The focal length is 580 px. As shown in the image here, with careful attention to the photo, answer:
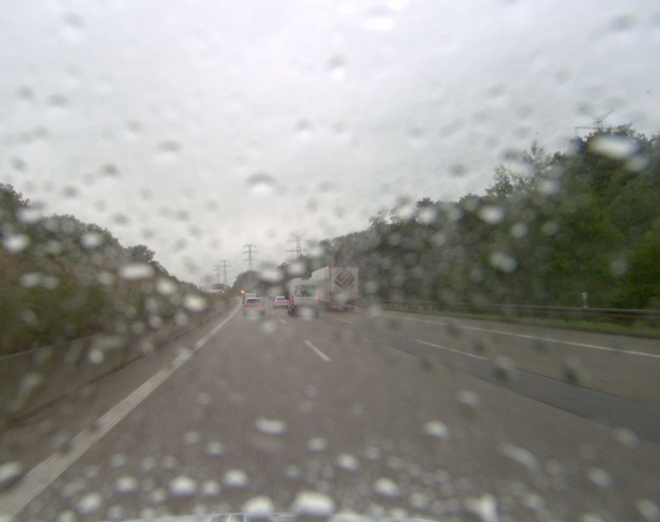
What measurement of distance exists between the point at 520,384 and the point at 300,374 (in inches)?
152

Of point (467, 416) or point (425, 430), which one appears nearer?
point (425, 430)

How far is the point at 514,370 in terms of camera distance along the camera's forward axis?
11.7 metres

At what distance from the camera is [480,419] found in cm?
721

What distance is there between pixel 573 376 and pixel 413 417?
16.2 ft

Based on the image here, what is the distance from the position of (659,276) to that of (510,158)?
1281 centimetres

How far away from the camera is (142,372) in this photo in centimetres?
1147

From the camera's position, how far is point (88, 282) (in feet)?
40.4

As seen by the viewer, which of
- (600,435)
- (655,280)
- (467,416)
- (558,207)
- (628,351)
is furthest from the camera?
(558,207)

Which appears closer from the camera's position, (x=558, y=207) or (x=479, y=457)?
(x=479, y=457)

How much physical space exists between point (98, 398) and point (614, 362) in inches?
407

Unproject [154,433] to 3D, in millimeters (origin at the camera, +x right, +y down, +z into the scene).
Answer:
(-2004, 1925, 6258)

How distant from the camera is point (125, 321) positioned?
1593cm

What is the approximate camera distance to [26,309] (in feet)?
25.1

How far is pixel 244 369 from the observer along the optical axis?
12076 millimetres

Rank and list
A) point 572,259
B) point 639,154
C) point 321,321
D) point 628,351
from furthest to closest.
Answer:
1. point 639,154
2. point 321,321
3. point 572,259
4. point 628,351

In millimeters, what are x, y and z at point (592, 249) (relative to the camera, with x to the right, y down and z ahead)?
(12821, -451, 31417)

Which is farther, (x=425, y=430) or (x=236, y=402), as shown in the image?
(x=236, y=402)

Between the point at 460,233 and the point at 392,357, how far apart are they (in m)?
69.5

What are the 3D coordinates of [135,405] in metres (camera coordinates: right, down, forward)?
(-2.83, 2.05, 7.97)

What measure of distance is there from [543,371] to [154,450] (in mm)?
8461

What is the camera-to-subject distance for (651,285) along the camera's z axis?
26257 mm

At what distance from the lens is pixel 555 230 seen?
111 feet
